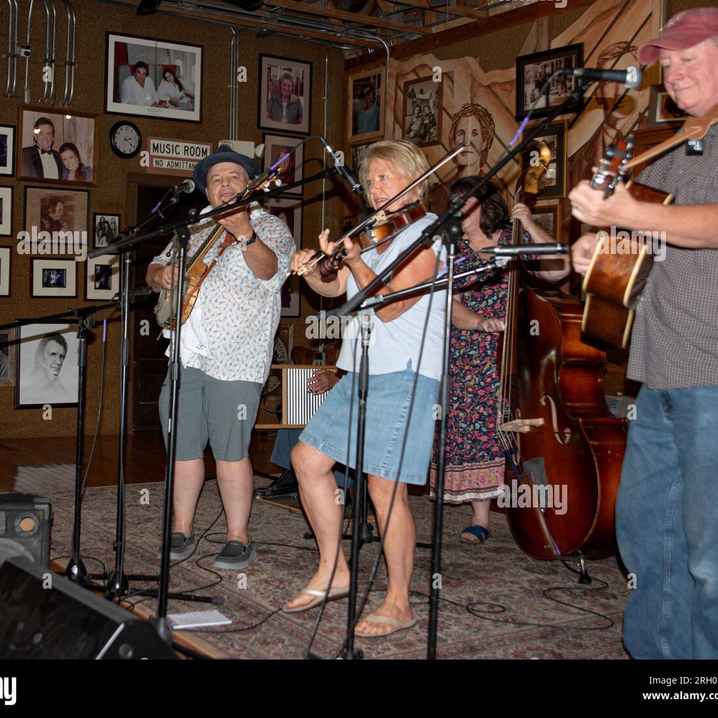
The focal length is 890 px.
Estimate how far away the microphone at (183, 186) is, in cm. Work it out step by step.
Edges: (173, 187), (195, 186)
Actual span across the line of sight: about 7.1 cm
Span in pixels = sqrt((195 - 173)^2 + (187 - 186)^2) = 22 px
Distance from the camera = focal length * actual span / span in pixels = 890 * 7.1 / 22 = 287.2 cm
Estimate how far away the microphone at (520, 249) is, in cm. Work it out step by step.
Edges: (481, 251), (570, 248)
Actual span across the line of sight: about 20.3 cm
Span in pixels = sqrt((570 - 481)^2 + (251 - 248)^2) = 89 px
Distance from the camera = focal length * actual span / span in pixels = 890 * 20.3 / 89 = 203.0 cm
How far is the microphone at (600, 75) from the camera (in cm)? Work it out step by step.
Edges: (559, 72), (639, 70)
Actual span across the line of sight: about 17.1 cm
Span in pixels = sqrt((639 - 559)^2 + (72 - 70)^2) = 80 px
Distance from the camera = focal length * actual span / span in pixels = 890 * 17.1 / 80 = 190.2 cm
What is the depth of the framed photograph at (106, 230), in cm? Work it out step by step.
Edges: (100, 213), (100, 248)
Actual span across the line of sight: about 31.2 cm
Span in pixels = 248 - 213 = 35 px
Distance from the camera = focal length * actual span / span in pixels = 890 * 31.2 / 35 = 793.4 cm
